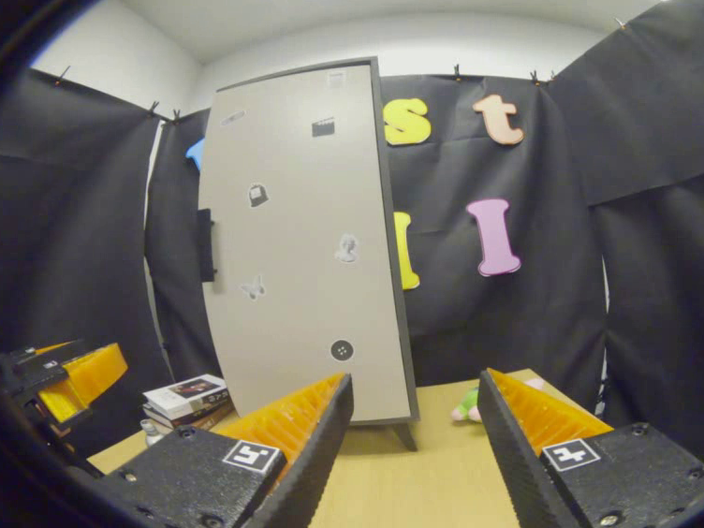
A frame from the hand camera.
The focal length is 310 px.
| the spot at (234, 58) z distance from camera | 1.468 m. |
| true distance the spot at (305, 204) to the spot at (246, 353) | 0.345 m. |
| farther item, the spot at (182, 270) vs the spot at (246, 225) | The spot at (182, 270). |
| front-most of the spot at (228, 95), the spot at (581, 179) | The spot at (228, 95). |
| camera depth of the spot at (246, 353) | 0.553 m. |
